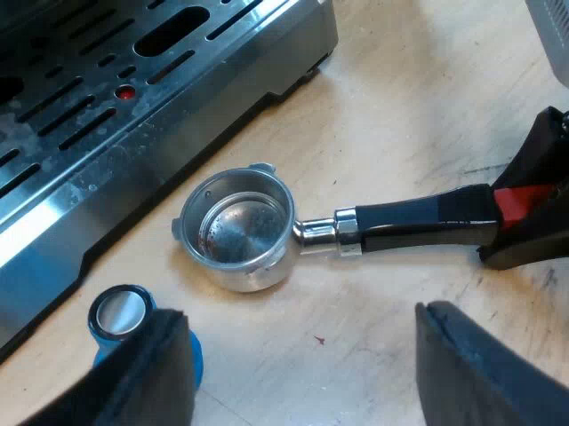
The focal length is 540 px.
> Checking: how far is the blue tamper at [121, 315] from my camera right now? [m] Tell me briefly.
In camera coordinates, the blue tamper at [121, 315] has a depth of 0.206 metres.
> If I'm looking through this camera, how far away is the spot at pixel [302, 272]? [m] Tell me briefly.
Seen from the camera, the spot at pixel [302, 272] lies at a depth of 0.301 metres.
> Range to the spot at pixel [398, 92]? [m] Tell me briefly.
Looking through the camera, the spot at pixel [398, 92] is about 0.386 metres away.
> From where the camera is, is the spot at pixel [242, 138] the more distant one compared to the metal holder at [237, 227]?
Yes.
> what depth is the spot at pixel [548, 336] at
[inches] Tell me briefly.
Along the camera's viewing axis, the spot at pixel [548, 336] is 11.2 inches out.
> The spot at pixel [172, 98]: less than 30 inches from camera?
Yes.
